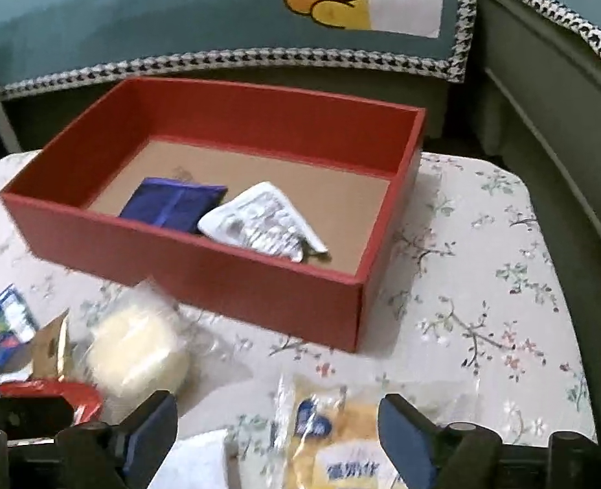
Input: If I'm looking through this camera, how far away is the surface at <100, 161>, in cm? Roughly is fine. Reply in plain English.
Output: Close to 42 centimetres.
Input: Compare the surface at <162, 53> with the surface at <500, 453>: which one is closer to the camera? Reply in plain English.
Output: The surface at <500, 453>.
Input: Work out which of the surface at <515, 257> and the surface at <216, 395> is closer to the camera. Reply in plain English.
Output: The surface at <216, 395> is closer to the camera.
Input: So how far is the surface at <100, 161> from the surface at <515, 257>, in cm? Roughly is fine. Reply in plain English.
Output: Roughly 37 centimetres in a straight line.
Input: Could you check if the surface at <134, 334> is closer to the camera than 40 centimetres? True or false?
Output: true
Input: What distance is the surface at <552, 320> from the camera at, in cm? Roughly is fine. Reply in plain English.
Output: The depth is 30 centimetres.
